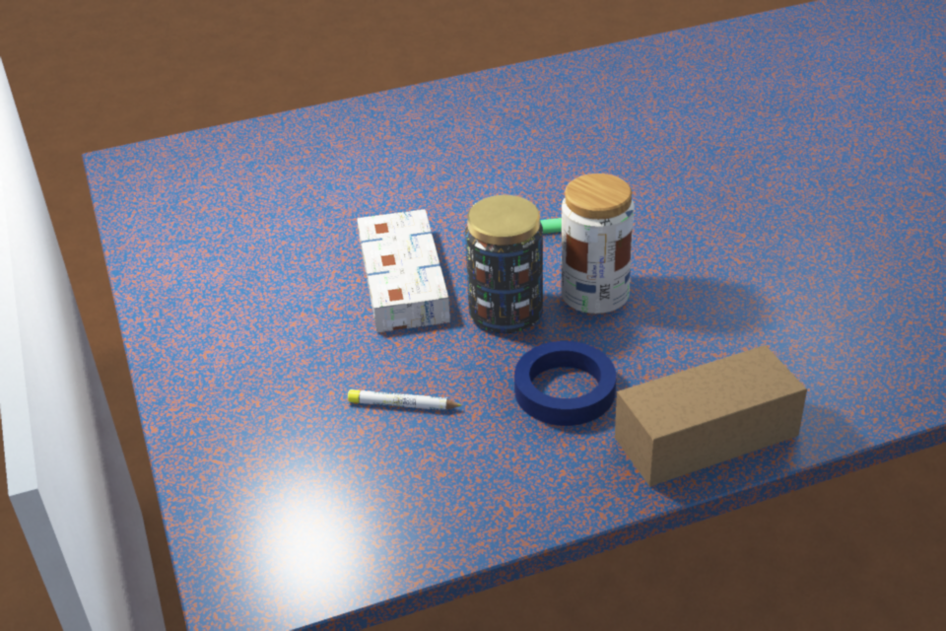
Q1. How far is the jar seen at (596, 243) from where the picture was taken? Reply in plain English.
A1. 1.33 m.

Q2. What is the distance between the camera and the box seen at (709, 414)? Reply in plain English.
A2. Maybe 1.17 m.

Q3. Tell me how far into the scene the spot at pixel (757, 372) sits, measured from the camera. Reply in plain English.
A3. 1.22 m.

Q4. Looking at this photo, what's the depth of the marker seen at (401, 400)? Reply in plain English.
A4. The camera is 1.28 m from the marker seen at (401, 400).

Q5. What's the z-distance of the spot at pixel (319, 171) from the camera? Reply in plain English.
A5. 1.66 m.

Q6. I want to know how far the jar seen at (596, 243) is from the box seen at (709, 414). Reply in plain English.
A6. Close to 0.25 m.

